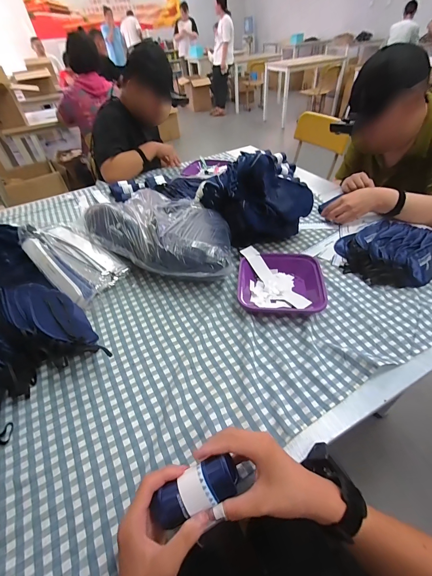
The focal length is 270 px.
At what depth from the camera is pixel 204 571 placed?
582 mm

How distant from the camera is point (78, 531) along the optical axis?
34.6cm

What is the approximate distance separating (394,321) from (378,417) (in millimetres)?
817

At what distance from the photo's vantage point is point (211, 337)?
0.546 meters

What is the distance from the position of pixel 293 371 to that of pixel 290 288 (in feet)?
0.695

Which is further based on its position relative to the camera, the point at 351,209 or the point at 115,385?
the point at 351,209

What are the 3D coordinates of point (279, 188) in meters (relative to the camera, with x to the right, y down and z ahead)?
(0.164, -0.259, 0.706)

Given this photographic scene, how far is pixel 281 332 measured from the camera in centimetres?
54.5

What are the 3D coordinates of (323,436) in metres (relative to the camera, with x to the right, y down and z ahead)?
(0.158, 0.219, 0.400)

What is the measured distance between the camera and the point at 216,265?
1.918 ft

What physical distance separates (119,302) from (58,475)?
342mm

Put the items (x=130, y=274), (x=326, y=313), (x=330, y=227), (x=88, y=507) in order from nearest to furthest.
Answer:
1. (x=88, y=507)
2. (x=326, y=313)
3. (x=130, y=274)
4. (x=330, y=227)

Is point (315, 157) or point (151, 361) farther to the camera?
point (315, 157)

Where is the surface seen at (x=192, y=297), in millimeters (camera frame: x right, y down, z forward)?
(-56, 23, 634)

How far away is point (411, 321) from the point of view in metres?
0.542

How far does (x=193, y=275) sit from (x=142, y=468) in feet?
1.178

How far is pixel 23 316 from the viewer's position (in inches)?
20.66

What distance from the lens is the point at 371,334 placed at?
526 mm

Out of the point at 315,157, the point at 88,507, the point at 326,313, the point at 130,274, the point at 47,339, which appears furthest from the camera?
the point at 315,157

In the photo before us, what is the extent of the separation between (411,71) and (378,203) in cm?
38.4

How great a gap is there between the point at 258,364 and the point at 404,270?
1.278 ft

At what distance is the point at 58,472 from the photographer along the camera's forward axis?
396 mm

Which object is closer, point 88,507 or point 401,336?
point 88,507
